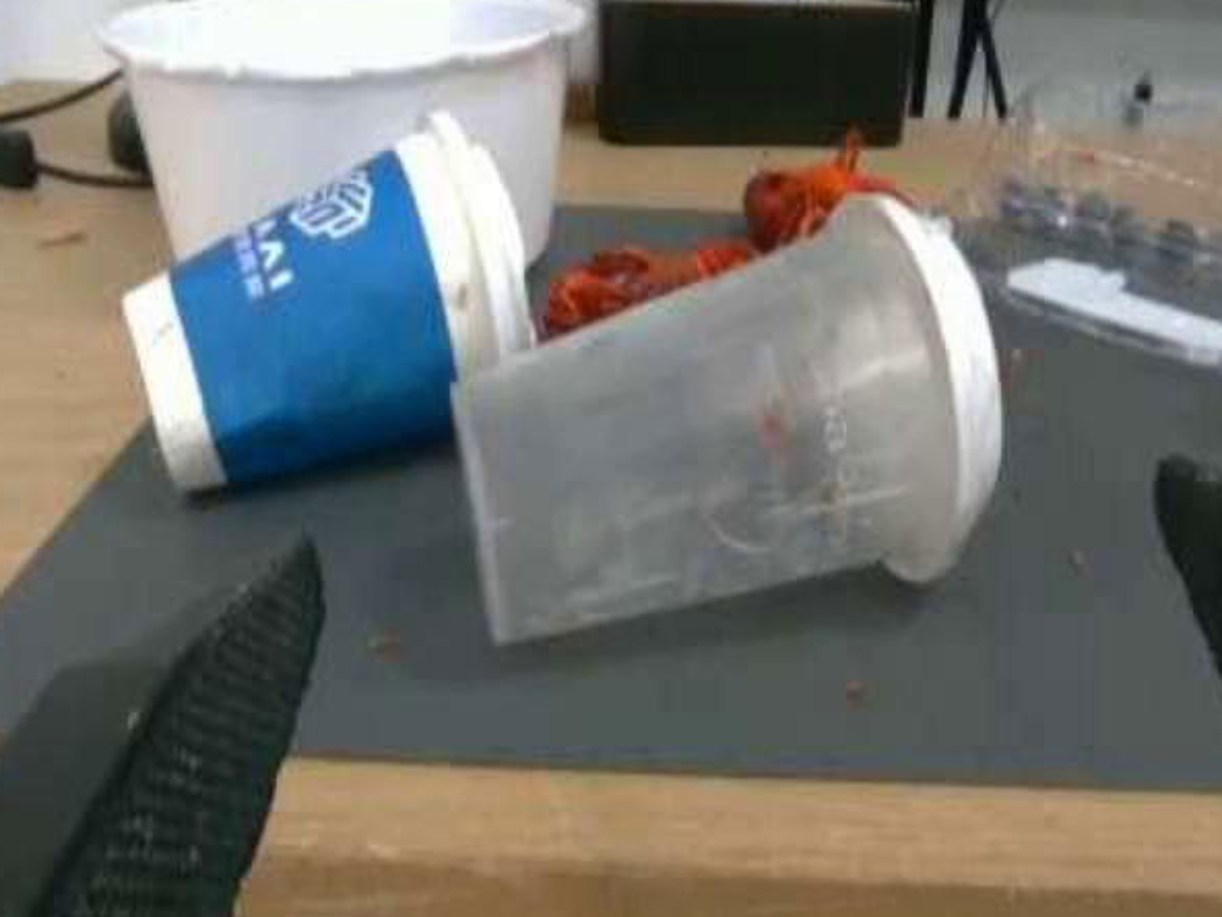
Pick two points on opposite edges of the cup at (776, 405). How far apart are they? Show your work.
True span ≈ 14.6 cm
Endpoints: (461, 451), (996, 374)
Apparent span = √((996 - 461)² + (451 - 374)²) = 541 px
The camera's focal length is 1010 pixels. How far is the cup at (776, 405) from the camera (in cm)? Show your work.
Distance from the camera = focal length · true span / apparent span = 1010 · 14.6 / 541 = 27.3 cm
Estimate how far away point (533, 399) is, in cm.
27.0
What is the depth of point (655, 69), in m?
0.708
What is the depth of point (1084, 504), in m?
0.356
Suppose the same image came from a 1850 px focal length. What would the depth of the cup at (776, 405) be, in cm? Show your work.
Distance from the camera = focal length · true span / apparent span = 1850 · 14.6 / 541 = 49.9 cm
